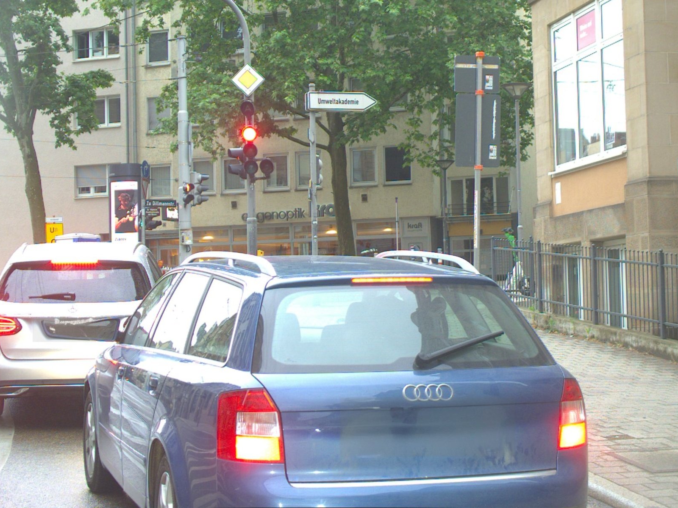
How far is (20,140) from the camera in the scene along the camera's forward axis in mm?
65413

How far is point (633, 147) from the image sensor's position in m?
19.6

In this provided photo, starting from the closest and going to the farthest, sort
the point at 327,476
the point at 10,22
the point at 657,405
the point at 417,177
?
1. the point at 327,476
2. the point at 657,405
3. the point at 10,22
4. the point at 417,177

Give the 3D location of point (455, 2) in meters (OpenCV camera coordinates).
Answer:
(3.79, -8.18, 47.43)

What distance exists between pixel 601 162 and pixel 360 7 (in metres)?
31.6

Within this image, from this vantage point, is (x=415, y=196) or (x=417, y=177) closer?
(x=415, y=196)

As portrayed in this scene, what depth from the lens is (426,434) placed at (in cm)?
541

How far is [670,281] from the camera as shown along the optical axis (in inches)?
699

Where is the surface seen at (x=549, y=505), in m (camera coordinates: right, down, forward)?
(0.79, 0.94, 5.50)

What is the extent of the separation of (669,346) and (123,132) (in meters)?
49.7

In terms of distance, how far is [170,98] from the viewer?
51511mm

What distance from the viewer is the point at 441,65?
45.3 m

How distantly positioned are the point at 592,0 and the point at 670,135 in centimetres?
301

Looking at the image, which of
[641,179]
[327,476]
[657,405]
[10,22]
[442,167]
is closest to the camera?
[327,476]

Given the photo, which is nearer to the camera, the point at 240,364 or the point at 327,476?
the point at 327,476

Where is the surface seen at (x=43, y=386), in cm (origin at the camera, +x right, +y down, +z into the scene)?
(-230, 103, 1127)

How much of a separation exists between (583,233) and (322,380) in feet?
49.9

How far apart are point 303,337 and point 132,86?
58.6m

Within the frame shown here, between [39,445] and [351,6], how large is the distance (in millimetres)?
39164

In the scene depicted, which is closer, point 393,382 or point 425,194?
point 393,382

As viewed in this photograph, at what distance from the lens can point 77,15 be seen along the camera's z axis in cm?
5392

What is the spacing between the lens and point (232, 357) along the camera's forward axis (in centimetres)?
568

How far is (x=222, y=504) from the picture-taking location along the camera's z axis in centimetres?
553
